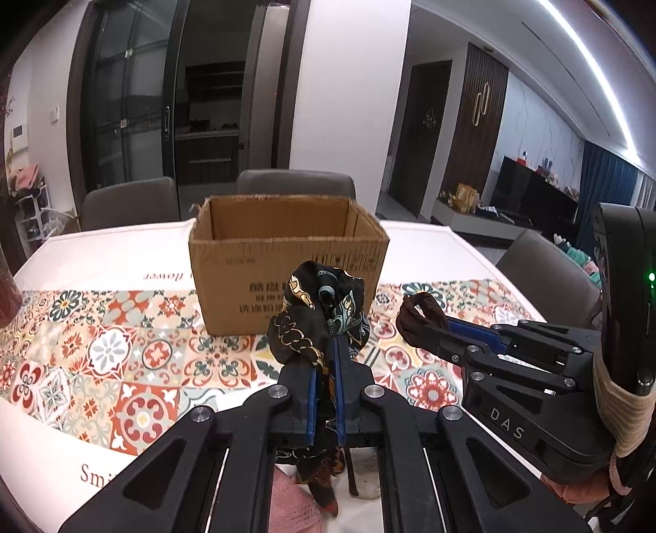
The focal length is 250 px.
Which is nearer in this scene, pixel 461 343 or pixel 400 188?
pixel 461 343

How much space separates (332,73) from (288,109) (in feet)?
1.07

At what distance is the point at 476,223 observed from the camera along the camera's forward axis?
7.514ft

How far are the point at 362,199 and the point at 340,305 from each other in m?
1.53

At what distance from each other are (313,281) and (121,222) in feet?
2.51

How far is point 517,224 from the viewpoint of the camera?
8.041 ft

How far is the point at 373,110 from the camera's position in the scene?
121.1cm

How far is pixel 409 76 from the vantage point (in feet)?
8.55

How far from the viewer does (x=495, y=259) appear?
233.5cm

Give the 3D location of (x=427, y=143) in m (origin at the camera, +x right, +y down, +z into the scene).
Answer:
(1.252, -1.662, 2.588)

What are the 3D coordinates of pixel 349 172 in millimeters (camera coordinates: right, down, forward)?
(150, -645, 1430)

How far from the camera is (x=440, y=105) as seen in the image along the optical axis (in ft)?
7.18

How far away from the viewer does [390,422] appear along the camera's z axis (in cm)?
6.1

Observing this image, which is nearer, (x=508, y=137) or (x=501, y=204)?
(x=508, y=137)

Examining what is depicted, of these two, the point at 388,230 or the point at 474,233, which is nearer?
the point at 388,230

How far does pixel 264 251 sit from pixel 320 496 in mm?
257

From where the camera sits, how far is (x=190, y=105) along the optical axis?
2502mm

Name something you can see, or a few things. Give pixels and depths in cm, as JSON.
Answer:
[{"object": "black patterned scarf", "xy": [317, 311], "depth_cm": 12.9}, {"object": "desk", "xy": [122, 254], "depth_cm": 44.9}, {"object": "open cardboard box", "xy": [286, 254], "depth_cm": 26.8}]
